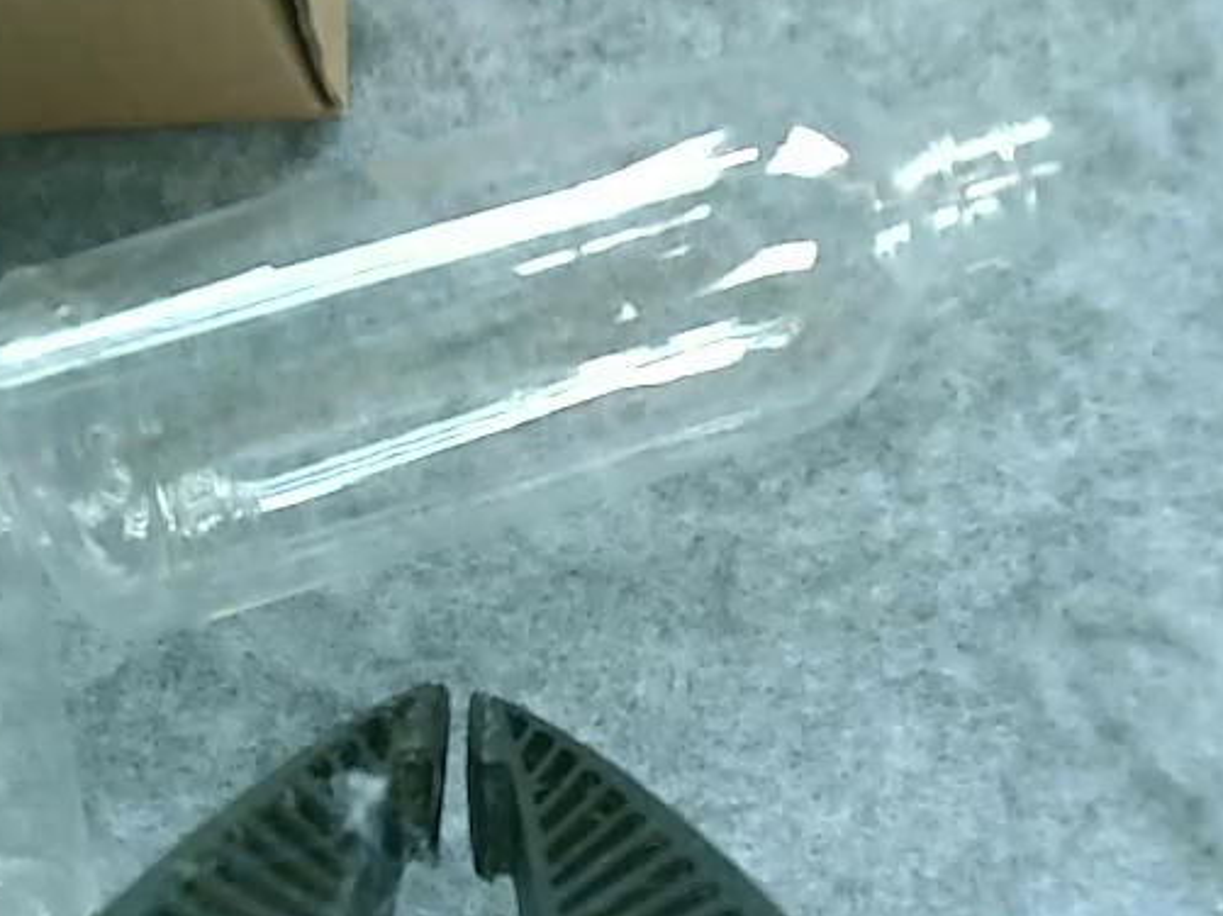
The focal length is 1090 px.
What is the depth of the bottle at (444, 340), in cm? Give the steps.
Real span: about 14.0 cm
Edge pixels: (5, 479), (1042, 153)
Apparent span = sqrt((1042 - 5)^2 + (479 - 153)^2) = 1087 px
Distance = focal length * real span / apparent span = 1090 * 14.0 / 1087 = 14.0 cm
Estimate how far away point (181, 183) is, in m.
0.147
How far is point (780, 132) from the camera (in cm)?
14.4
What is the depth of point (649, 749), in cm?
13.5
